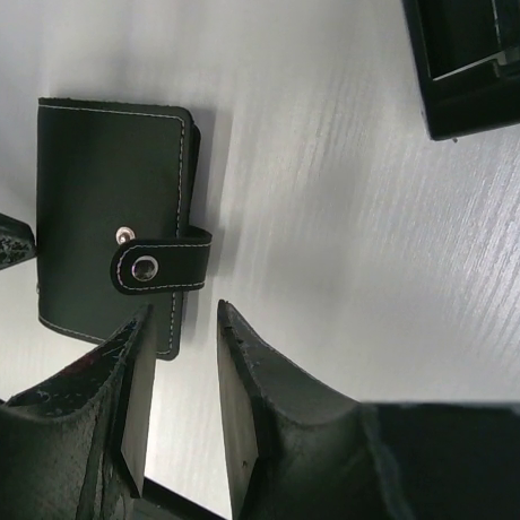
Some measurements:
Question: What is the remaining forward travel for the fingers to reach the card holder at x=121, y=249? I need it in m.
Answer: 0.019 m

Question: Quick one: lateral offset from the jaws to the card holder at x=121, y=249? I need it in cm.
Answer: left by 2.3 cm

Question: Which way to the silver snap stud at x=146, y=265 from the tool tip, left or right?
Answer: left

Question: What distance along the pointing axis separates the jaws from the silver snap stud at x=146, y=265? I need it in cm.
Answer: 1.8 cm

